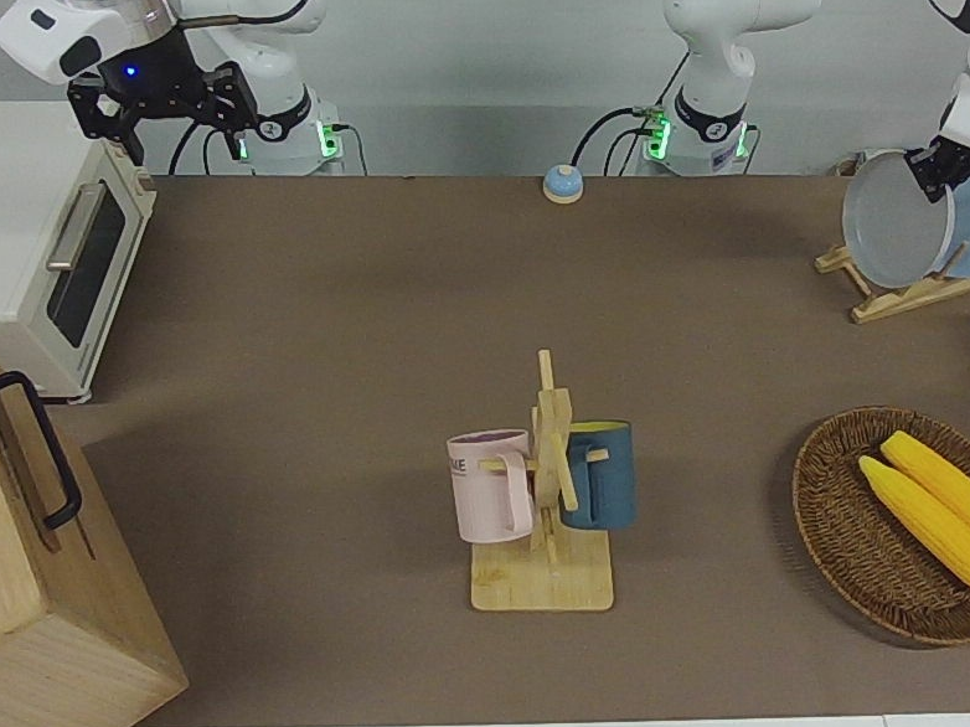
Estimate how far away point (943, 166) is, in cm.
91.0
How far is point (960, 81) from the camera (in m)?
0.80
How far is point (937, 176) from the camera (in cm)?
93.9
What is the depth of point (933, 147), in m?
0.89
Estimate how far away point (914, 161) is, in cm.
90.2
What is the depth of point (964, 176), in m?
0.93
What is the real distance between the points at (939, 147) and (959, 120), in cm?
10.5
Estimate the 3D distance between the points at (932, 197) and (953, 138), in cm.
19.6
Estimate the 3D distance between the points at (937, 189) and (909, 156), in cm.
8.1
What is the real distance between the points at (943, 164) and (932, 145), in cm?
3.0
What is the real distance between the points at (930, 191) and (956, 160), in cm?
7.4
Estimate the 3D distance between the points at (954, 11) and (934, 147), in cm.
17.4
